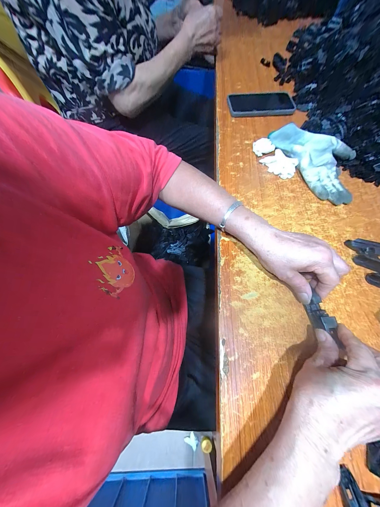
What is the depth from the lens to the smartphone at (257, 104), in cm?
42.6
